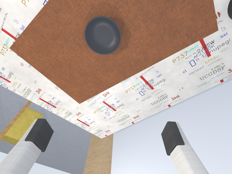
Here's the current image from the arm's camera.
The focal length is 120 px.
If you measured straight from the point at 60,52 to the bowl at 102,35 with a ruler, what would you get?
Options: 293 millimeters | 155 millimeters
155 millimeters

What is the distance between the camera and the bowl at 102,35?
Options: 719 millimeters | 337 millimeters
337 millimeters

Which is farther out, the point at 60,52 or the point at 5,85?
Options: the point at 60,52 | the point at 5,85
the point at 5,85

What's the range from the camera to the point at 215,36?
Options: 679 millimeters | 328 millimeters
328 millimeters

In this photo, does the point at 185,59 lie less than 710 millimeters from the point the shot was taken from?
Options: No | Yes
Yes

